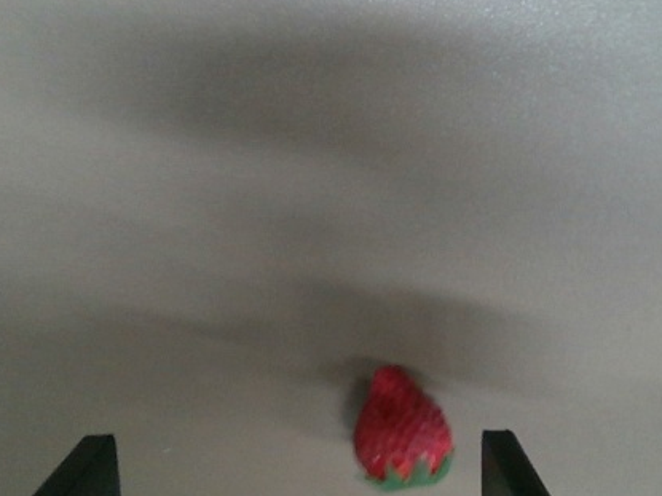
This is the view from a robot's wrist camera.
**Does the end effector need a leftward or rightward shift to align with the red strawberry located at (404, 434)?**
Right

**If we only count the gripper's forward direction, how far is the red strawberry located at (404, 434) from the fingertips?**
Roughly 2.6 cm

